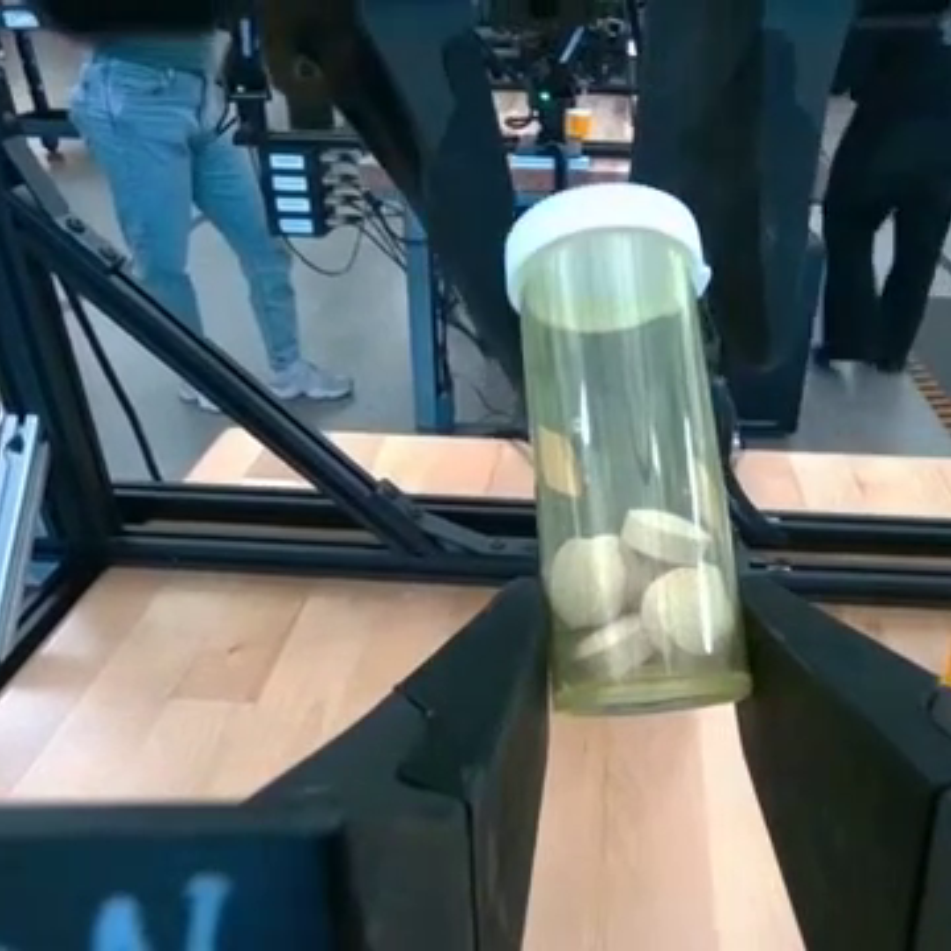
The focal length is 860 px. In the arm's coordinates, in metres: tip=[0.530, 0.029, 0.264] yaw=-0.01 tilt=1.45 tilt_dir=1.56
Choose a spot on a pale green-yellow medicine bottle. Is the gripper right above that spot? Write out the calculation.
Pale green-yellow medicine bottle: at (630, 453)
Where the gripper would land: (658, 613)
Gap right in the picture ≈ -0.005 m
Gap up in the picture ≈ 0.001 m
Picture right, in the arm's axes = (cos(yaw), sin(yaw)) = (cos(-0.01), sin(-0.01)) = (1.000, -0.010)
Picture up, in the arm's axes = (-sin(yaw), cos(yaw)) = (0.010, 1.000)
Move = gap right × picture right + gap up × picture up = -0.005 × (1.000, -0.010) + 0.001 × (0.010, 1.000) = (-0.005, 0.001) m
Goal = tip + move = (0.530, 0.029) + (-0.005, 0.001) = (0.525, 0.030) m
Distance to move = √((-0.005)² + 0.001²) = 0.005 m
Lined up (within 0.02 m)? 0.005 < 0.02, so yes
